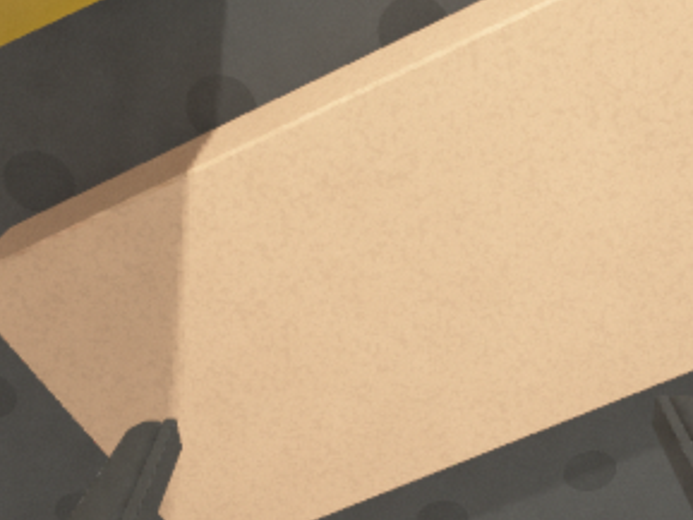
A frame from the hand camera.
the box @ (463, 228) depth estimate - 14.0 cm.
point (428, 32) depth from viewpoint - 13.9 cm.
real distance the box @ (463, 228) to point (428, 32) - 4.1 cm.
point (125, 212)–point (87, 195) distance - 2.6 cm.
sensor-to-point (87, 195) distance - 16.2 cm.
